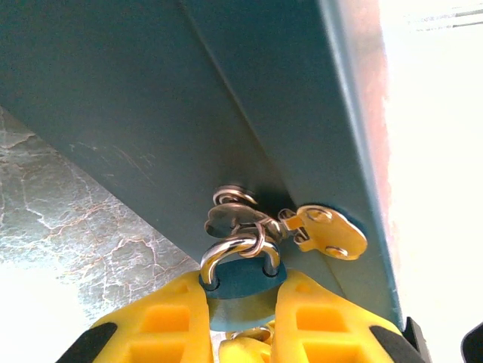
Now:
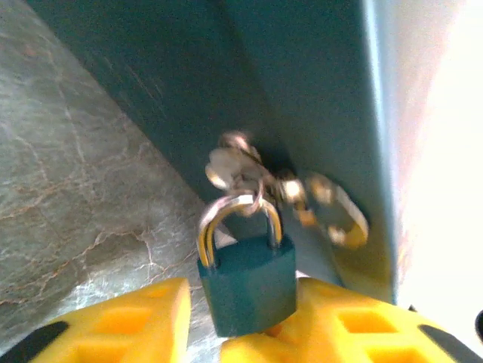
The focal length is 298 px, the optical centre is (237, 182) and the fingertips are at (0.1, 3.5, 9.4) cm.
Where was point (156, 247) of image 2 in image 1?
[159, 252]
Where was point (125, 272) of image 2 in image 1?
[137, 269]
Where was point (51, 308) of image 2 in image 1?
[88, 289]
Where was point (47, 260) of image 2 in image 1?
[88, 256]
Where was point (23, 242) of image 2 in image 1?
[75, 242]
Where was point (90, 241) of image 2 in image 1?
[115, 245]
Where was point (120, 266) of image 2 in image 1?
[133, 264]
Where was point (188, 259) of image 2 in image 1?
[182, 264]
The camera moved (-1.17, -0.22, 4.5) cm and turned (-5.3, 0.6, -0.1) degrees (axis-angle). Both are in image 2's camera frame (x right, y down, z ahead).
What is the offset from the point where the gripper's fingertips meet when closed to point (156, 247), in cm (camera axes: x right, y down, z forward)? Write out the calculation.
Same point in image 1: (159, 252)
Lens distortion: small
With the camera's turn undone = (159, 252) rotated by (5.3, -0.6, 0.1) degrees = (157, 223)
Shift in y = 223 - 247 = -24 px
Pixels from centre = 223 - 182 = 41 px
Depth = (focal length * move down - pixels from centre * move ahead) / shift = (298 * (-0.22) - 41 * 4.5) / (-24) = (-65.56 - 184.5) / (-24) = -250.06 / (-24) = 10.4 cm
Right of the camera = (x - centre x) * depth / focal length = (156 - 237) * 10.4 / 298 = -2.8 cm
Down from the camera = (y - centre y) * depth / focal length = (247 - 182) * 10.4 / 298 = 2.3 cm
Offset = (right, down, depth) - fingertips = (-2.8, 2.3, 10.4) - (0.1, 3.5, 9.4) = (-2.9, -1.2, 1.0) cm
Between the fingers? maybe
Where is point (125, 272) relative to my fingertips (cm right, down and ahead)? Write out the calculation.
Same point in image 1: (137, 269)
Lens distortion: small
With the camera's turn undone = (137, 269) rotated by (5.3, -0.6, 0.1) degrees = (136, 240)
Shift in y = 240 - 272 = -32 px
Pixels from centre = 240 - 182 = 58 px
Depth = (focal length * move down - pixels from centre * move ahead) / shift = (298 * (-0.22) - 58 * 4.5) / (-32) = (-65.56 - 261) / (-32) = -326.56 / (-32) = 10.2 cm
Right of the camera = (x - centre x) * depth / focal length = (125 - 237) * 10.2 / 298 = -3.8 cm
Down from the camera = (y - centre y) * depth / focal length = (272 - 182) * 10.2 / 298 = 3.1 cm
Offset = (right, down, depth) - fingertips = (-3.8, 3.1, 10.2) - (0.1, 3.5, 9.4) = (-3.9, -0.4, 0.8) cm
Between the fingers? maybe
